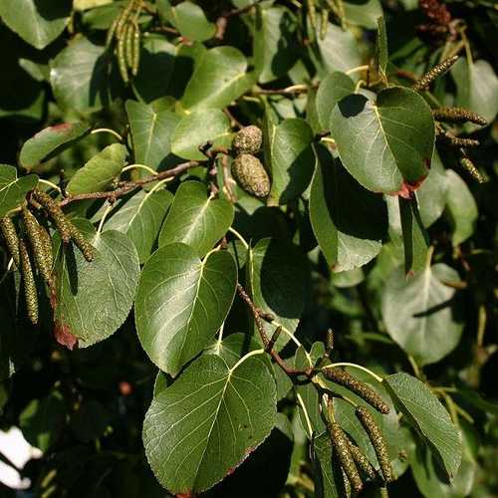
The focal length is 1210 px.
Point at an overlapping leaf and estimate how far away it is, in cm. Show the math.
Location: (182, 303)
Edges: (157, 366), (215, 251)
Size in pixels = √((215 - 157)² + (366 - 251)²) = 129 px
Actual size ≈ 5.8 cm
Depth = focal length × actual size / size in pixels = 1210 × 5.8 / 129 = 54.4 cm
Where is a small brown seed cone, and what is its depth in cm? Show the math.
Location: (251, 175)
Edges: (237, 157), (266, 195)
Size in pixels = √((266 - 237)² + (195 - 157)²) = 48 px
Actual size ≈ 2.3 cm
Depth = focal length × actual size / size in pixels = 1210 × 2.3 / 48 = 58.0 cm
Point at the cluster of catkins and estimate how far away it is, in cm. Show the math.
Location: (372, 428)
Edges: (347, 372), (368, 480)
Size in pixels = √((368 - 347)² + (480 - 372)²) = 110 px
Actual size ≈ 4.6 cm
Depth = focal length × actual size / size in pixels = 1210 × 4.6 / 110 = 50.6 cm
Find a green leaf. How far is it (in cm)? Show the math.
Location: (208, 422)
Edges: (156, 477), (265, 363)
Size in pixels = √((265 - 156)² + (477 - 363)²) = 158 px
Actual size ≈ 6.8 cm
Depth = focal length × actual size / size in pixels = 1210 × 6.8 / 158 = 52.1 cm
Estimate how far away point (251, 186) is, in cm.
57.9
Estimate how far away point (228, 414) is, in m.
0.521
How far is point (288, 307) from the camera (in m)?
0.582
